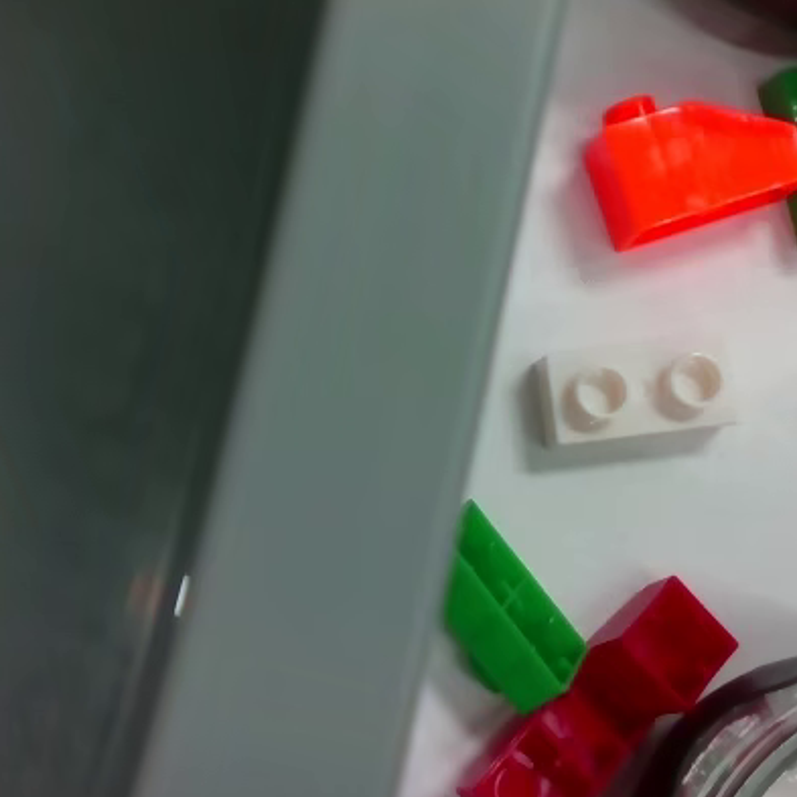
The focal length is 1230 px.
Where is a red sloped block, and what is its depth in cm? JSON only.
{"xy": [651, 660], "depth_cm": 20.2}
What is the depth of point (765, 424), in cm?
21.8
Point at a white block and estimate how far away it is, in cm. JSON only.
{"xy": [666, 386], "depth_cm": 20.6}
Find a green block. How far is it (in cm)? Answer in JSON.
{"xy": [522, 643], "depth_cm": 19.7}
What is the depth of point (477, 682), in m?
0.209
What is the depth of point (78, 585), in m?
0.203
